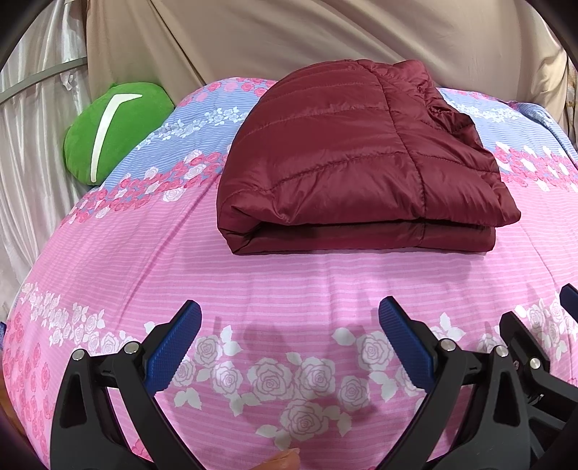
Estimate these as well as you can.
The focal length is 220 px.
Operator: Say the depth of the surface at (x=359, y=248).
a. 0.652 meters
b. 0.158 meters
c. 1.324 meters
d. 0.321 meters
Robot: b. 0.158 meters
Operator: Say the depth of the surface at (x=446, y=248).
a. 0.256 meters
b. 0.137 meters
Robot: b. 0.137 meters
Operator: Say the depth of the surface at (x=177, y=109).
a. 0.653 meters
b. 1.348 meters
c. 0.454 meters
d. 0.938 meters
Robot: c. 0.454 meters
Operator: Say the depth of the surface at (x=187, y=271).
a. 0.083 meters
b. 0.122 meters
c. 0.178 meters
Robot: c. 0.178 meters
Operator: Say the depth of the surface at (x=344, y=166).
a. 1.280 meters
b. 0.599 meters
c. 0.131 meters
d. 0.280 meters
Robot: c. 0.131 meters
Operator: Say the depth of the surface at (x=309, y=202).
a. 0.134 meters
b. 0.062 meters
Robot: a. 0.134 meters
